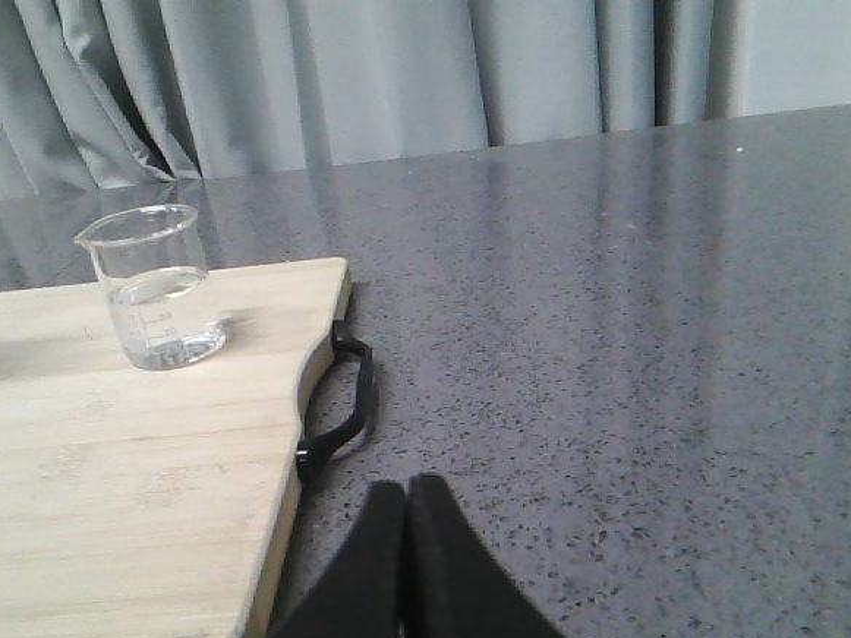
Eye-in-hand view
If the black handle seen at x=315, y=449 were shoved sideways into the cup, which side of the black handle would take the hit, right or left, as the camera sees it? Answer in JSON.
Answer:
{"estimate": "left"}
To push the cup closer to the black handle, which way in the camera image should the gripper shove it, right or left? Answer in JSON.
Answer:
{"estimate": "right"}
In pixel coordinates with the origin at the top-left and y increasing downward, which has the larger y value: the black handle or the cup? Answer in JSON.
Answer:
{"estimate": "the black handle"}
